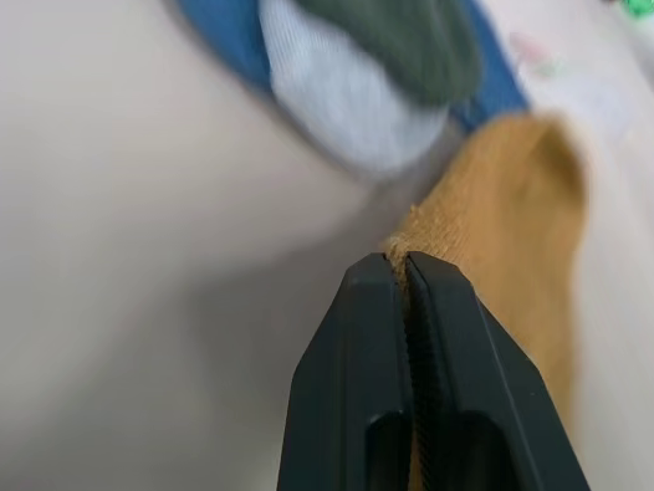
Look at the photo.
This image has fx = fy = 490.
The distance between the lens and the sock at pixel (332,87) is 14.2 cm.
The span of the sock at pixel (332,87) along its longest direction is 5.9 cm.
